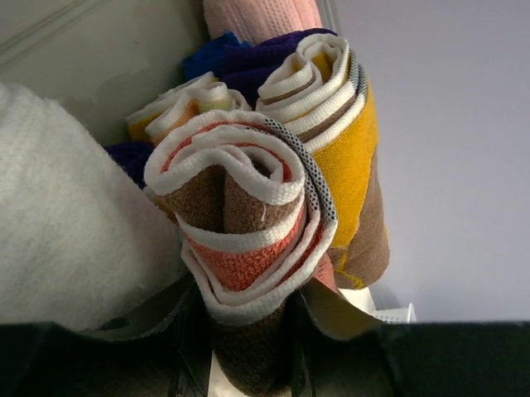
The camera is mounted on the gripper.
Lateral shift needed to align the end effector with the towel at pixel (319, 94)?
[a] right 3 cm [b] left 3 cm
[a] right 3 cm
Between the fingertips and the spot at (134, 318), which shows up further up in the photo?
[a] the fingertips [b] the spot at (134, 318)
[a] the fingertips
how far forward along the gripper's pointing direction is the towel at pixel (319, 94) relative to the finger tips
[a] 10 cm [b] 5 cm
[b] 5 cm
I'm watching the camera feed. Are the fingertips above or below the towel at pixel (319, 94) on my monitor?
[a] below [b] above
[a] below
